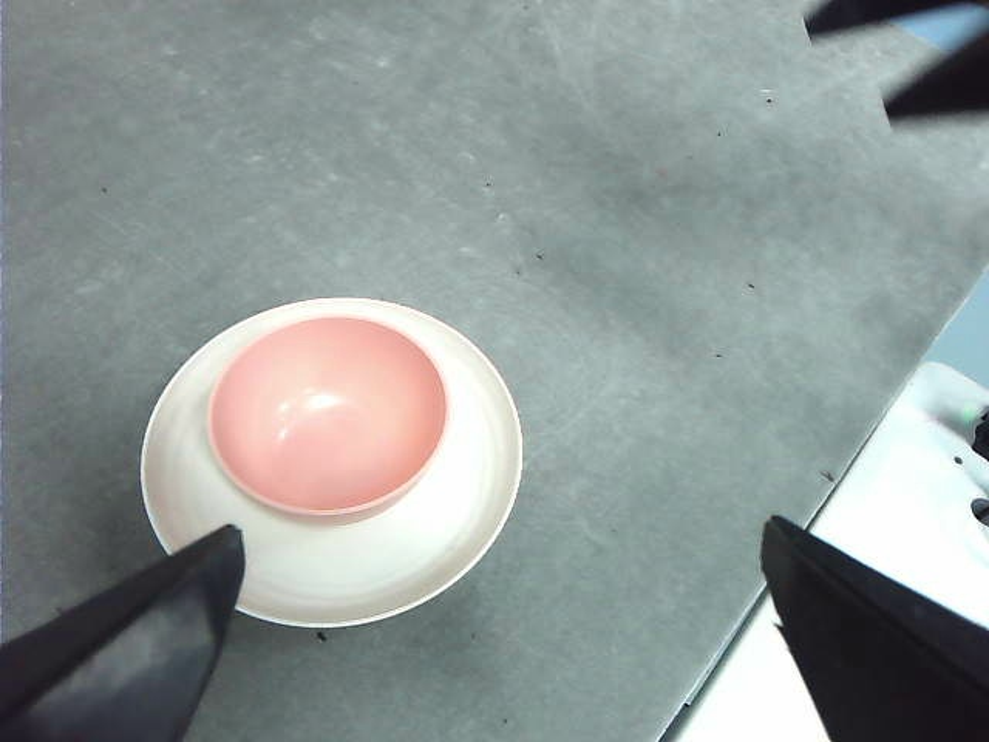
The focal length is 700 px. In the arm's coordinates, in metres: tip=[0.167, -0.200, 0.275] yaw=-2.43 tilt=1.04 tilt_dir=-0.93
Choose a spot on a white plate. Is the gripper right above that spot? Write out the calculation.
White plate: pixel (317, 571)
Where the gripper would land: below the picture
Offset right in the picture ≈ -0.070 m
Offset up in the picture ≈ 0.093 m
Picture right, in the arm's axes = (cos(yaw), sin(yaw)) = (cos(-2.43), sin(-2.43)) = (-0.757, -0.653)
Picture up, in the arm's axes = (-sin(yaw), cos(yaw)) = (0.653, -0.757)
Move = offset right × picture right + offset up × picture up = -0.070 × (-0.757, -0.653) + 0.093 × (0.653, -0.757) = (0.114, -0.025) m
New position = tip + move = (0.167, -0.200) + (0.114, -0.025) = (0.281, -0.225) m
Distance to move = √(0.114² + (-0.025)²) = 0.117 m
Lined up (within 0.02 m)? 0.117 ≥ 0.02, so no
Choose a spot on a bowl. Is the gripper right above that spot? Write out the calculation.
Bowl: pixel (328, 410)
Where the gripper would land: below the picture
Offset right in the picture ≈ -0.079 m
Offset up in the picture ≈ 0.190 m
Picture right, in the arm's axes = (cos(yaw), sin(yaw)) = (cos(-2.43), sin(-2.43)) = (-0.757, -0.653)
Picture up, in the arm's axes = (-sin(yaw), cos(yaw)) = (0.653, -0.757)
Move = offset right × picture right + offset up × picture up = -0.079 × (-0.757, -0.653) + 0.190 × (0.653, -0.757) = (0.184, -0.092) m
New position = tip + move = (0.167, -0.200) + (0.184, -0.092) = (0.351, -0.292) m
Distance to move = √(0.184² + (-0.092)²) = 0.206 m
Lined up (within 0.02 m)? 0.206 ≥ 0.02, so no
